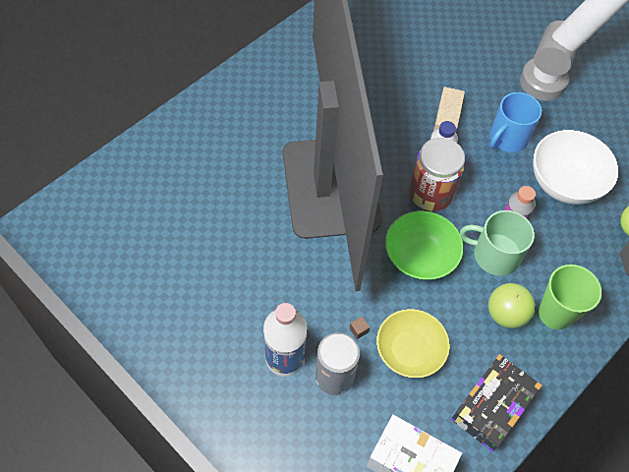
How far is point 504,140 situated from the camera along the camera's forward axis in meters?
1.548

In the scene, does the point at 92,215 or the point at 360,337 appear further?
the point at 92,215

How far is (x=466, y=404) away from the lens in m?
1.270

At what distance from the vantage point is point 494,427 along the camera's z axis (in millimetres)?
1254

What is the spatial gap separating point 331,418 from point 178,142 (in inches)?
24.79

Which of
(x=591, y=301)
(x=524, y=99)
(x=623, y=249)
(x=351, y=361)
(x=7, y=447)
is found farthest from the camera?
(x=7, y=447)

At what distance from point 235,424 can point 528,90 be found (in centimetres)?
91.0

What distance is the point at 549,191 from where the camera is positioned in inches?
57.66

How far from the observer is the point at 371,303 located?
55.13 inches

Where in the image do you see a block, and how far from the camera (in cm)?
(359,327), 135.0 cm

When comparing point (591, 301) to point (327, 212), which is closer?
point (591, 301)

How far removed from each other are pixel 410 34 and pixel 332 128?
0.519 m

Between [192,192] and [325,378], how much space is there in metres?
0.472

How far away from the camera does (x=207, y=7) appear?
2.597 meters

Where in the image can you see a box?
[449,106]

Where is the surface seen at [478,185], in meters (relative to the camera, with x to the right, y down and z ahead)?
(0.320, -0.099, 1.531)

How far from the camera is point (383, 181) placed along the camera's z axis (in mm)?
1528

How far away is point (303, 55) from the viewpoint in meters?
1.679

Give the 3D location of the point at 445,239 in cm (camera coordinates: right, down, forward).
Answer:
(24.3, 0.6, 145.0)
